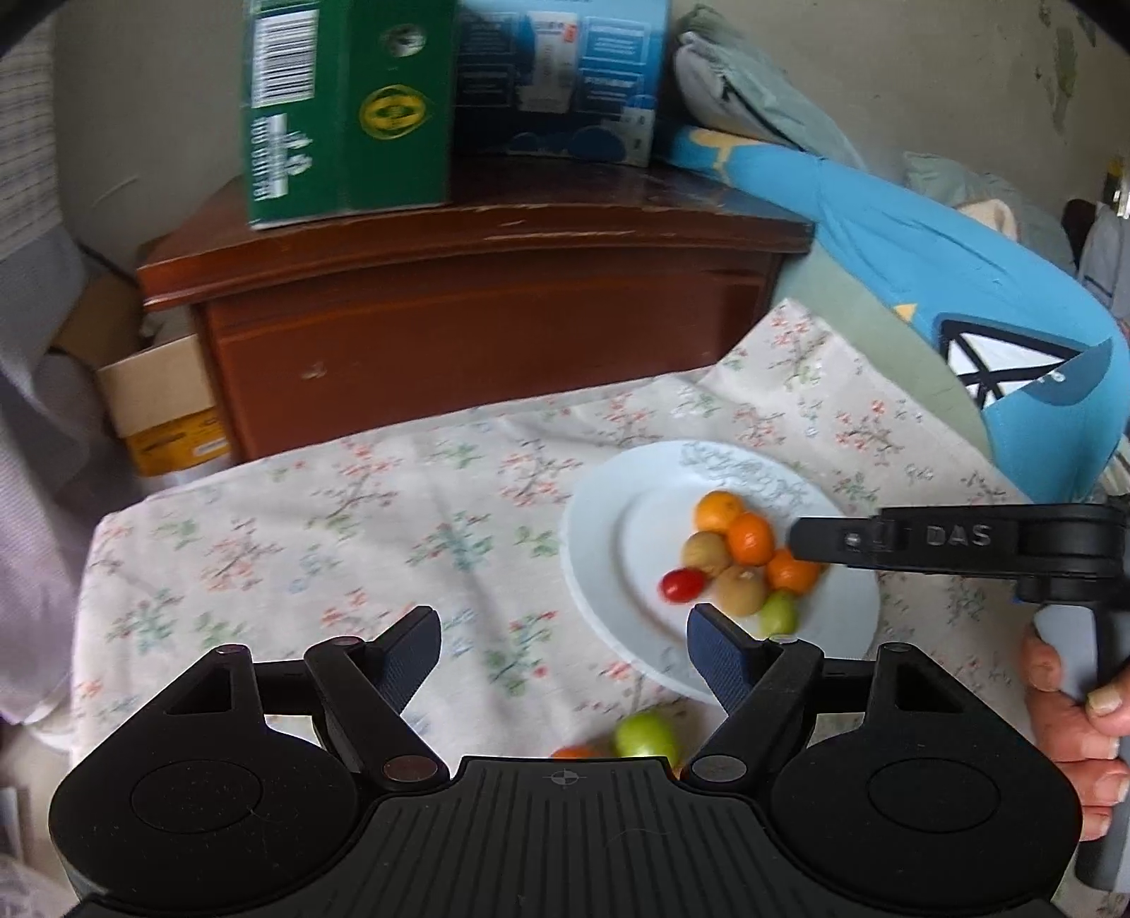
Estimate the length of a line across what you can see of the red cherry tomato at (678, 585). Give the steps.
Physical size ≈ 2.7 cm
Opposite edges: (659, 585), (706, 585)
Size in pixels = 706 − 659 = 47 px
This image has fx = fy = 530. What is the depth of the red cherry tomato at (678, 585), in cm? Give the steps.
Depth = focal length × physical size ÷ size in pixels = 530 × 2.7 ÷ 47 = 30.4 cm
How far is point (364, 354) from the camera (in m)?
0.316
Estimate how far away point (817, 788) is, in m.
0.054
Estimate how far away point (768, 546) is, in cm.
28.5
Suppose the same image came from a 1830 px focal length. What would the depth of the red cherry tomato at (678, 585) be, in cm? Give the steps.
Depth = focal length × physical size ÷ size in pixels = 1830 × 2.7 ÷ 47 = 105.1 cm
